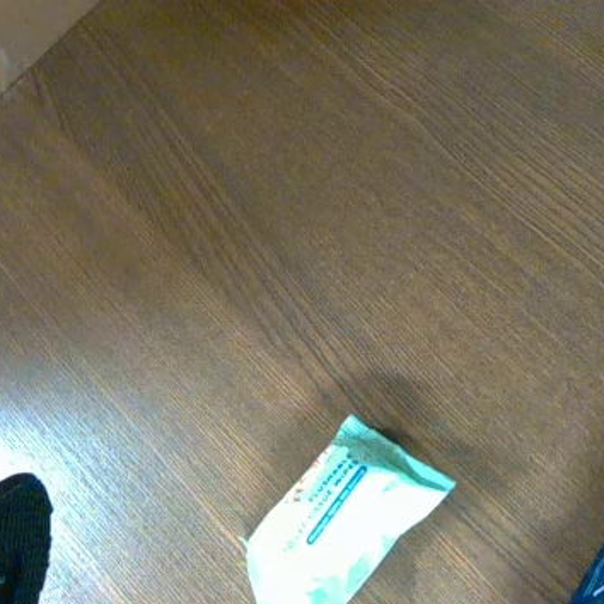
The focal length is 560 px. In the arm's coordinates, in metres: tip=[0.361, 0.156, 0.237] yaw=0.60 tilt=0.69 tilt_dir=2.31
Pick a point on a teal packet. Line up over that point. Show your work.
Teal packet: at (367, 492)
Going straight down, the gripper lands at: (400, 459)
Gap right in the image ≈ -0.016 m
Gap up in the image ≈ -0.017 m
Image right, in the arm's axes = (cos(yaw), sin(yaw)) = (cos(0.60), sin(0.60)) = (0.825, 0.565)
Image up, in the arm's axes = (-sin(yaw), cos(yaw)) = (-0.565, 0.825)
Move = gap right × image right + gap up × image up = -0.016 × (0.825, 0.565) + (-0.017) × (-0.565, 0.825) = (-0.004, -0.023) m
Goal = tip + move = (0.361, 0.156) + (-0.004, -0.023) = (0.357, 0.133) m
Length of the move = √((-0.004)² + (-0.023)²) = 0.023 m
Lined up before the move (within 0.02 m)? 0.023 ≥ 0.02, so no
